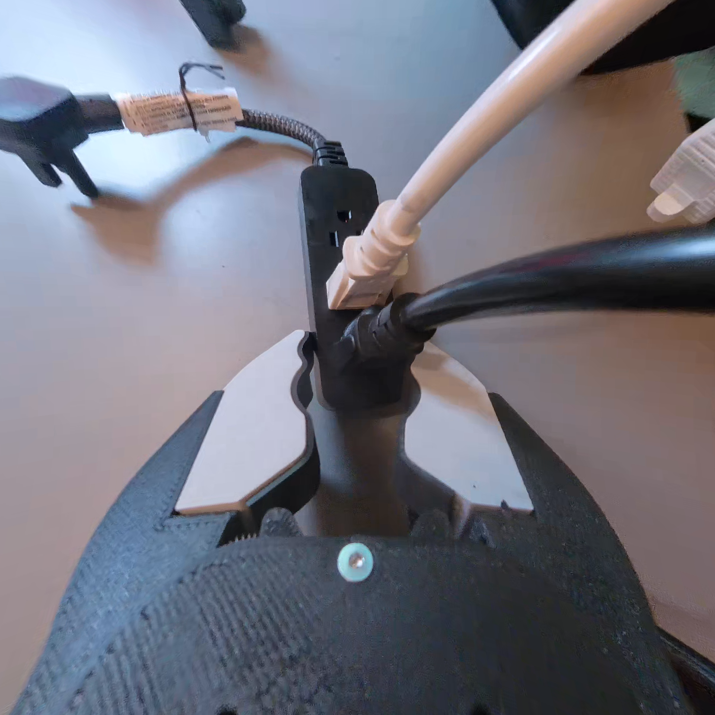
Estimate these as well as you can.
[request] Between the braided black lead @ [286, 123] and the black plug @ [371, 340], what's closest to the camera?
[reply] I'd say the black plug.
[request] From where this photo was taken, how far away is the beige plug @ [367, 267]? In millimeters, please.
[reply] The depth is 98 mm.
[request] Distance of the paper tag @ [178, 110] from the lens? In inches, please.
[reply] Somewhere near 6.0 in.
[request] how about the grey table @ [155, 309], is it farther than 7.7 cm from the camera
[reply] Yes
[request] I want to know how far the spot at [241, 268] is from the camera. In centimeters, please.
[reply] Roughly 16.3 cm.
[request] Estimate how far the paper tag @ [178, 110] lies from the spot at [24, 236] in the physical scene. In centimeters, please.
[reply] I'd say 10.4 cm.
